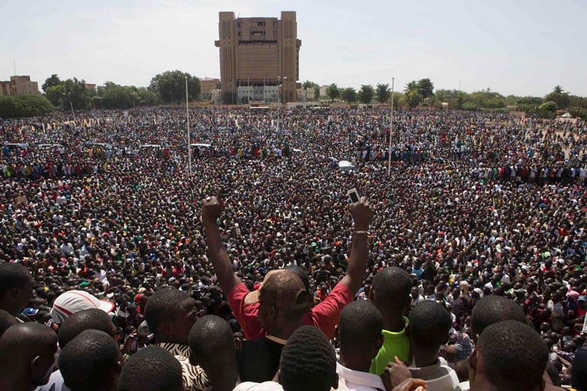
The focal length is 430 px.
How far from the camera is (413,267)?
9094mm

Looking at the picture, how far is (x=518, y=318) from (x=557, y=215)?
1337 centimetres

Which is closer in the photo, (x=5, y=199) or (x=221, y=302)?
(x=221, y=302)

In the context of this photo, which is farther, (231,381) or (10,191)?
(10,191)

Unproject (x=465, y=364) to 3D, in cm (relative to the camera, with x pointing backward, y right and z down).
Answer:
(-252, 102, 100)

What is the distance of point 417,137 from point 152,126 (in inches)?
938

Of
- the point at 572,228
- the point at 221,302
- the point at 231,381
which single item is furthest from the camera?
the point at 572,228

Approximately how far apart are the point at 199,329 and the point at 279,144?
91.9ft

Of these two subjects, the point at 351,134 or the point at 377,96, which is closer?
the point at 351,134

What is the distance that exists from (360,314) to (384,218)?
39.6ft

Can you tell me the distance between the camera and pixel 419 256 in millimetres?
9617

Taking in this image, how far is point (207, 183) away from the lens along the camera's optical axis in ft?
59.9

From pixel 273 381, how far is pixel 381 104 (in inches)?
2774

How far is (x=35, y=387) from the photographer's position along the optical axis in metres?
2.18

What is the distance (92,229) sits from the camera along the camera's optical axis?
12227 millimetres

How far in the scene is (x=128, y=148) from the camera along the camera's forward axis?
27.8 metres

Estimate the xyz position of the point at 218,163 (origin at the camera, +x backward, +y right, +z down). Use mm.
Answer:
(-24625, -4324, -1836)

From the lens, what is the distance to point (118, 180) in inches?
750

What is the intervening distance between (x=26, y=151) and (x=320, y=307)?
29380mm

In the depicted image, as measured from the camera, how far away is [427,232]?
1245 centimetres

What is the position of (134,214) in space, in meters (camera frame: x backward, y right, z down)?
(-13.72, -5.10, 0.61)

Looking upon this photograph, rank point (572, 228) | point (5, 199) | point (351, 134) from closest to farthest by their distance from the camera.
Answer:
point (572, 228)
point (5, 199)
point (351, 134)

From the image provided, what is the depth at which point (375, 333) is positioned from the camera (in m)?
2.01
